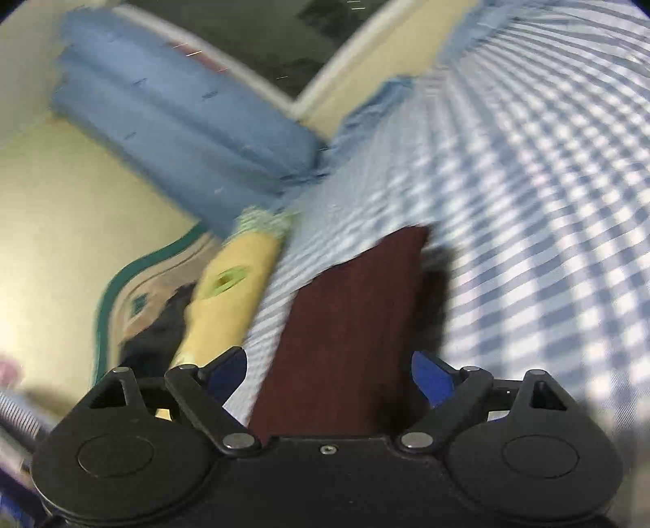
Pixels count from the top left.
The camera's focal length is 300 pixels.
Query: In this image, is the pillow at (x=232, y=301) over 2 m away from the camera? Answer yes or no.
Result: no
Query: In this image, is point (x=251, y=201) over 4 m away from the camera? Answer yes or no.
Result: no
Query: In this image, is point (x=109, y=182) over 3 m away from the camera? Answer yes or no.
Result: no
